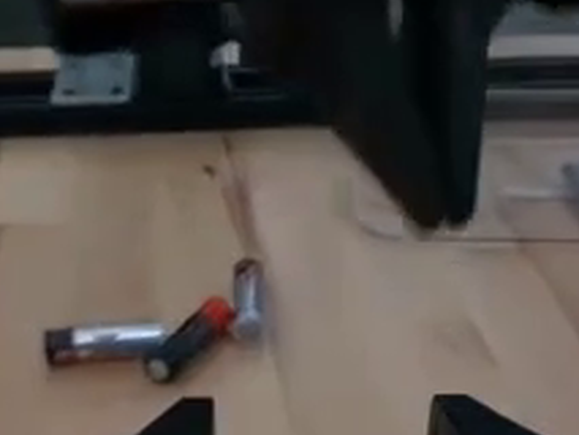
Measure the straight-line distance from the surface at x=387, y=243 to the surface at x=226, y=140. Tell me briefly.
Around 15.6 centimetres, point to point.
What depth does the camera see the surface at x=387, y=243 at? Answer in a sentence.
I'd say 45.4 centimetres.
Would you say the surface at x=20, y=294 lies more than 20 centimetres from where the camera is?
yes
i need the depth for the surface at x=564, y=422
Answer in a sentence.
It's 33.7 centimetres away.
